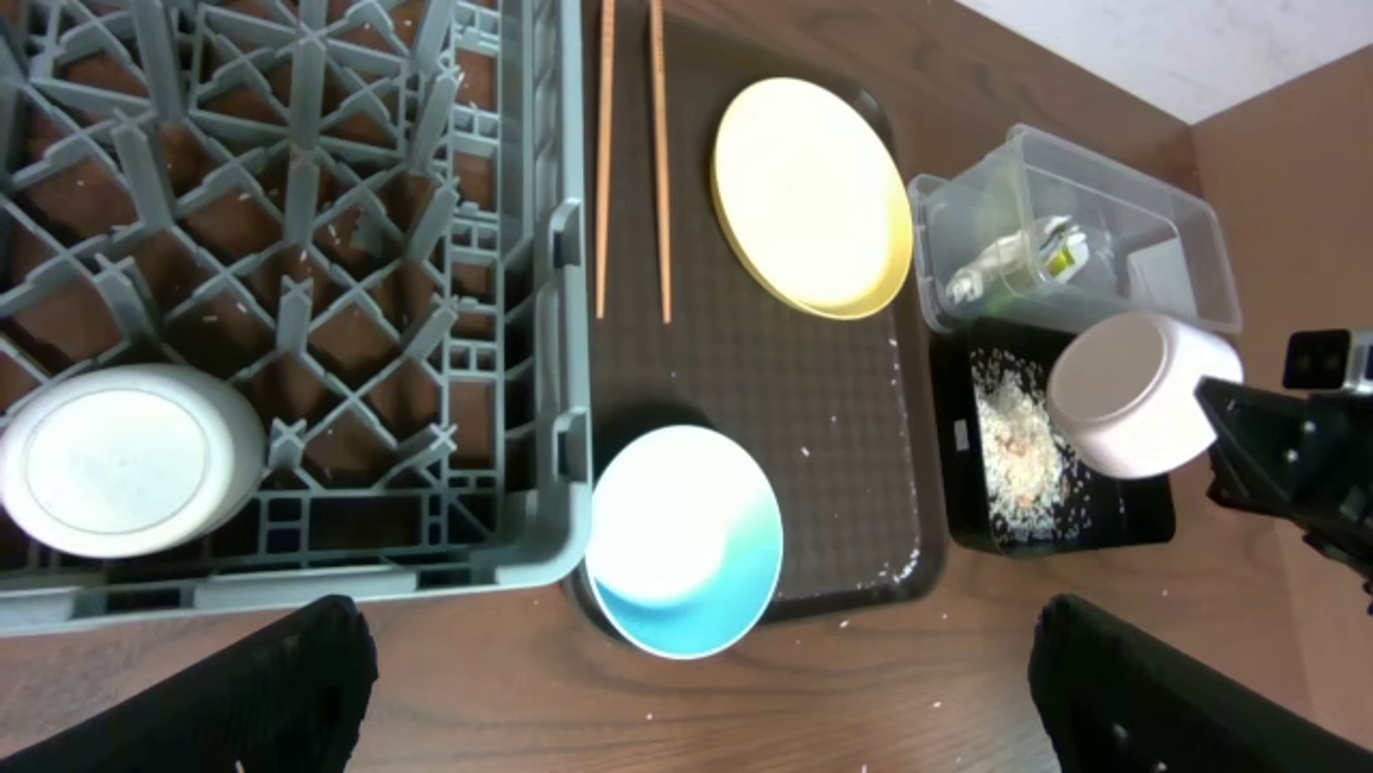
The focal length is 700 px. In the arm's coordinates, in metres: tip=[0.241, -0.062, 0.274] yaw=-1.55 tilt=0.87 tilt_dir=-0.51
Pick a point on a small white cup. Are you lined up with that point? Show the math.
Small white cup: pixel (136, 443)
Going straight down, the gripper lands at: (418, 596)
Error right in the picture: about -0.089 m
Error up in the picture: about 0.045 m
Picture right, in the arm's axes = (cos(yaw), sin(yaw)) = (cos(-1.55), sin(-1.55)) = (0.021, -1.000)
Picture up, in the arm's axes = (-sin(yaw), cos(yaw)) = (1.000, 0.021)
Move = error right * picture right + error up * picture up = -0.089 * (0.021, -1.000) + 0.045 * (1.000, 0.021) = (0.043, 0.090) m
Goal = tip + move = (0.241, -0.062) + (0.043, 0.090) = (0.284, 0.028) m
Distance to move = sqrt(0.043^2 + 0.090^2) = 0.100 m
Lined up (within 0.02 m)? 0.100 >= 0.02, so no
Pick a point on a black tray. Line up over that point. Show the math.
Black tray: pixel (799, 383)
Going straight down, the gripper lands at: (418, 596)
Error right in the picture: about 0.254 m
Error up in the picture: about 0.139 m
Picture right, in the arm's axes = (cos(yaw), sin(yaw)) = (cos(-1.55), sin(-1.55)) = (0.021, -1.000)
Picture up, in the arm's axes = (-sin(yaw), cos(yaw)) = (1.000, 0.021)
Move = error right * picture right + error up * picture up = 0.254 * (0.021, -1.000) + 0.139 * (1.000, 0.021) = (0.144, -0.251) m
Goal = tip + move = (0.241, -0.062) + (0.144, -0.251) = (0.385, -0.313) m
Distance to move = sqrt(0.144^2 + (-0.251)^2) = 0.289 m
Already lined up (within 0.02 m)? 0.289 >= 0.02, so no
